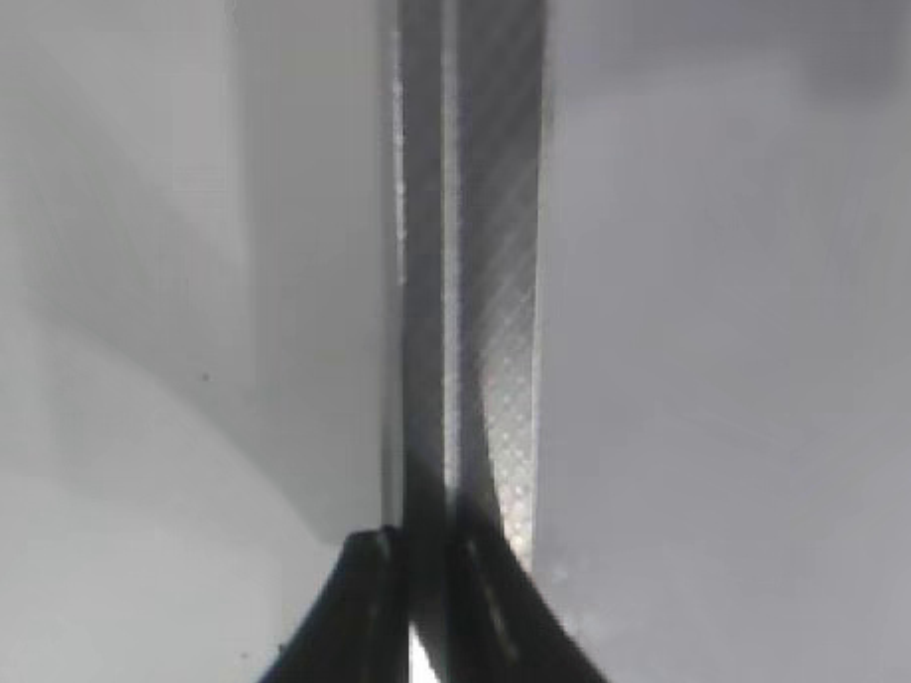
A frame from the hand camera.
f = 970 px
gripper line to the grey frame strip at pixel (471, 203), vertical (wrist cam) (millimetres; count down as positive): -53
the grey frame strip at pixel (471, 203) lateral displacement (millimetres; use signs: + is right): 4
